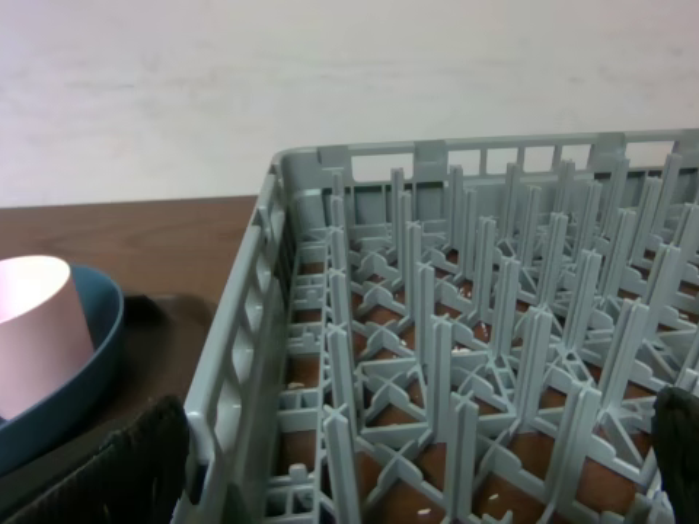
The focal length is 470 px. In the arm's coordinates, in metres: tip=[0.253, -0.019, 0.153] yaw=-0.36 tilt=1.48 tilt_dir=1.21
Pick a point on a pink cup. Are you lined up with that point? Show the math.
Pink cup: pixel (21, 344)
Going straight down, the gripper lands: below the picture
Error right in the picture ~ -0.214 m
Error up in the picture ~ 0.131 m
Picture right, in the arm's axes = (cos(yaw), sin(yaw)) = (cos(-0.36), sin(-0.36)) = (0.936, -0.352)
Picture up, in the arm's axes = (-sin(yaw), cos(yaw)) = (0.352, 0.936)
Move = error right * picture right + error up * picture up = -0.214 * (0.936, -0.352) + 0.131 * (0.352, 0.936) = (-0.154, 0.198) m
Target = tip + move = (0.253, -0.019) + (-0.154, 0.198) = (0.099, 0.179) m
Length of the move = sqrt((-0.154)**2 + 0.198**2) = 0.251 m
Lined up (within 0.02 m)? 0.251 >= 0.02, so no
